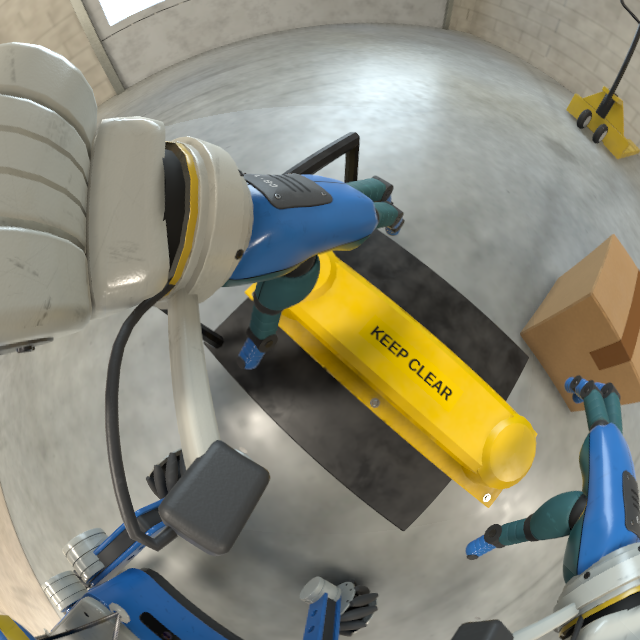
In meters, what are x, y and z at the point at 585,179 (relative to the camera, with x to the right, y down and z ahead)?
(1.238, -0.655, 0.712)

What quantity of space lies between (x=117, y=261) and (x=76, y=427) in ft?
2.626

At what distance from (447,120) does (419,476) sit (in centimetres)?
117.7

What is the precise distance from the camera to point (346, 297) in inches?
14.50

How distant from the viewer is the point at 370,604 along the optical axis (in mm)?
299

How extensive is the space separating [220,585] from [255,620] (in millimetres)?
123

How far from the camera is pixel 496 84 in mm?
1011

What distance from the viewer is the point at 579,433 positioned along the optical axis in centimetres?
41.9

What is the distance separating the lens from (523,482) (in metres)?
0.405

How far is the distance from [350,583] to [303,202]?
0.592 metres

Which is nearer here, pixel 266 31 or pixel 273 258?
pixel 273 258

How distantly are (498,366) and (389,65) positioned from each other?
1.639m

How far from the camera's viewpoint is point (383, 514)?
0.321m

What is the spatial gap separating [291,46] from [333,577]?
2598mm

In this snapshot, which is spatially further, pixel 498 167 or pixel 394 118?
pixel 394 118

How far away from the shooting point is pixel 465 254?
0.587 m

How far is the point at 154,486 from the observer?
35.4cm

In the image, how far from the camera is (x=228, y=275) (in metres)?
0.093

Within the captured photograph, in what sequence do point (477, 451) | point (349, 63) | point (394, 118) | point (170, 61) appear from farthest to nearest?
point (170, 61) → point (349, 63) → point (394, 118) → point (477, 451)

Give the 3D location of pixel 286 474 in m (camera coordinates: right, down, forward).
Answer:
(-0.063, 0.290, 0.454)

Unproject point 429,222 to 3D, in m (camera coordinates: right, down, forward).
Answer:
(0.276, -0.246, 0.621)

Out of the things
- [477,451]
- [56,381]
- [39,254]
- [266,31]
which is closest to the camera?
[39,254]

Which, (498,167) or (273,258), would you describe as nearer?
(273,258)
